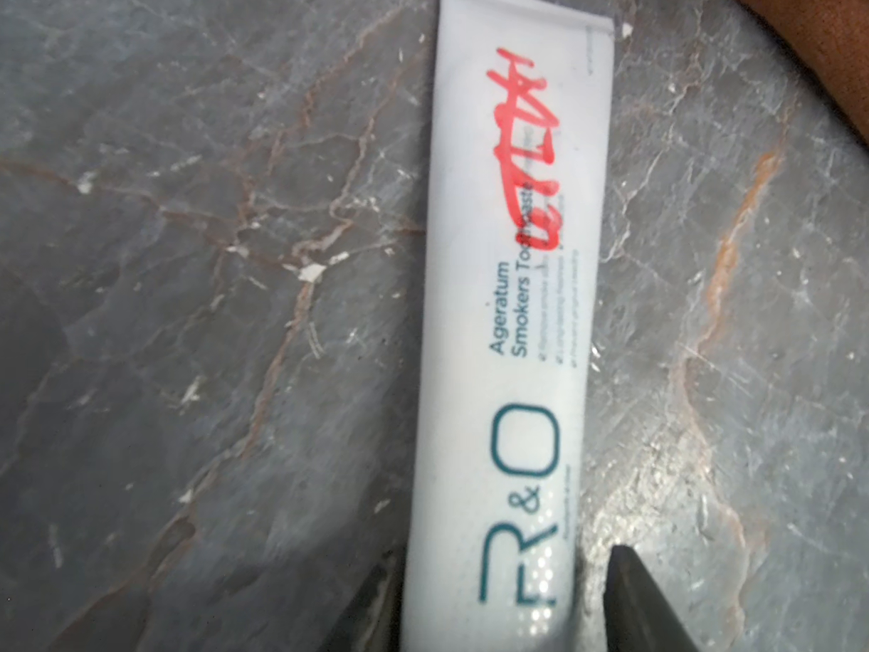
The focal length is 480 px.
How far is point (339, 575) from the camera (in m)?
0.096
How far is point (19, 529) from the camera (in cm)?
8.7
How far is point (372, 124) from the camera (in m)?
0.117
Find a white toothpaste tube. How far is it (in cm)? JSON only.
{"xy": [525, 55], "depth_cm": 11.7}
